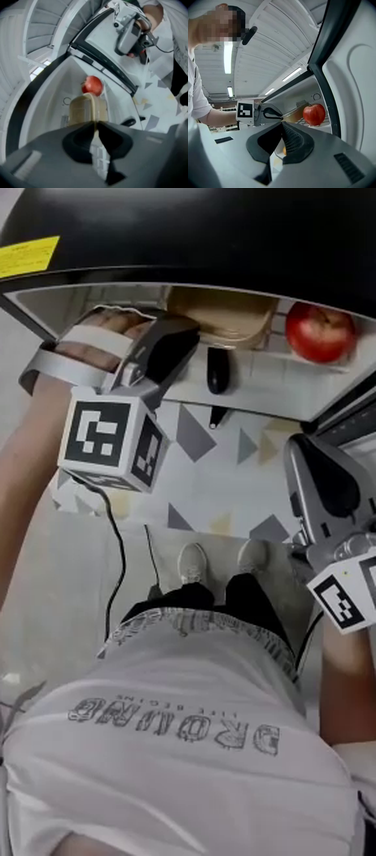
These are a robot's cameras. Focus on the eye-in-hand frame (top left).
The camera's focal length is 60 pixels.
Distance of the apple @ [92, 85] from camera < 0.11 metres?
no
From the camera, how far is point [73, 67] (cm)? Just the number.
19.5
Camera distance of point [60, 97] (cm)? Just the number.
27.1
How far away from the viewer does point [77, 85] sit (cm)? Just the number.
26.7
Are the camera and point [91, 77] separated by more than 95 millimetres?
yes
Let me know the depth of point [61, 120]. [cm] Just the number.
22.3
